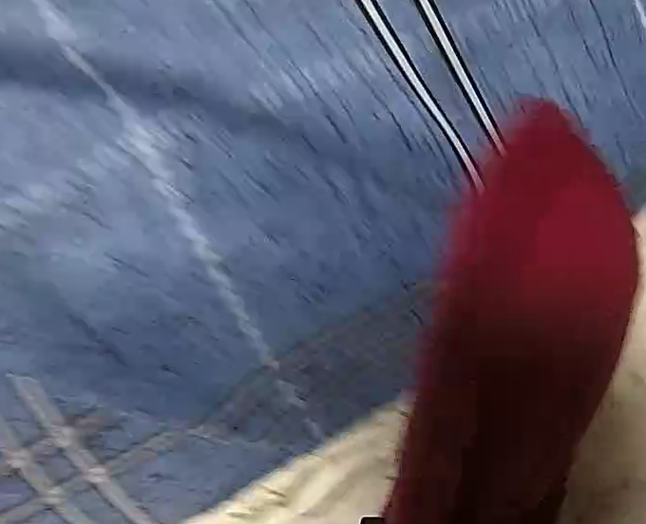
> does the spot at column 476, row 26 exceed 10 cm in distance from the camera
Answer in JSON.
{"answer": true}
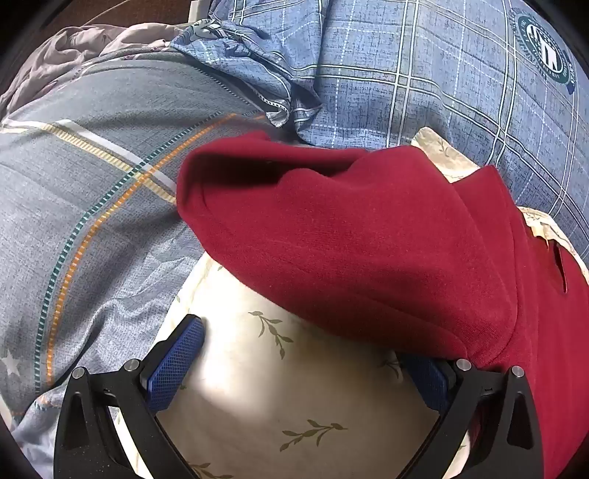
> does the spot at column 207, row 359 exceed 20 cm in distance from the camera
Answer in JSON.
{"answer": false}
